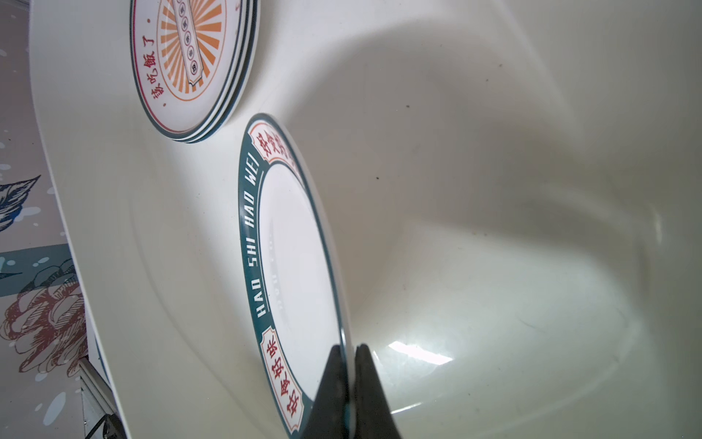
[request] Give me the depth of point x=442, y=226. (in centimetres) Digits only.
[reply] 13.4
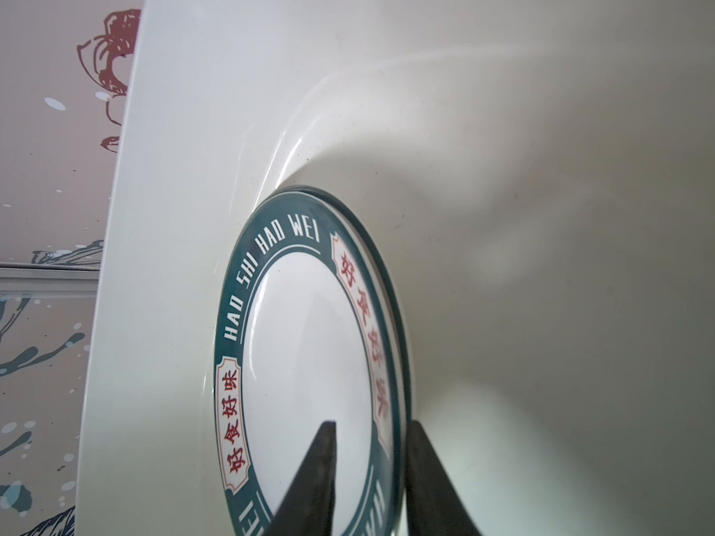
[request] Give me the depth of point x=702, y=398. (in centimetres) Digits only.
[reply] 6.6
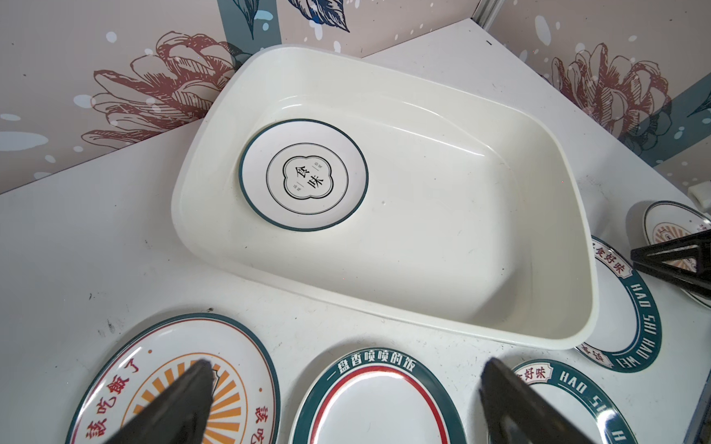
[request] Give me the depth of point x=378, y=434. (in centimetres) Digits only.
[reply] 29.0
